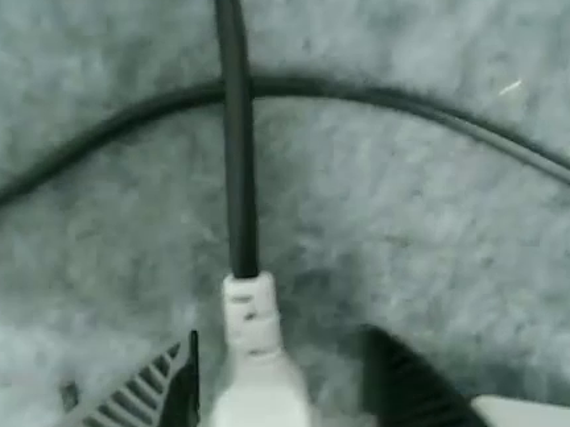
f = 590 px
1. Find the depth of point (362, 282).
Around 4.8 in.
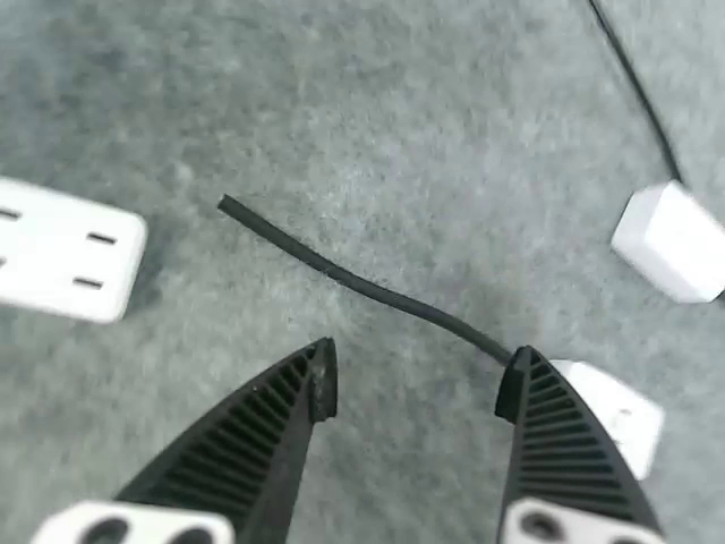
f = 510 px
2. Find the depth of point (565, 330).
Around 8.3 in.
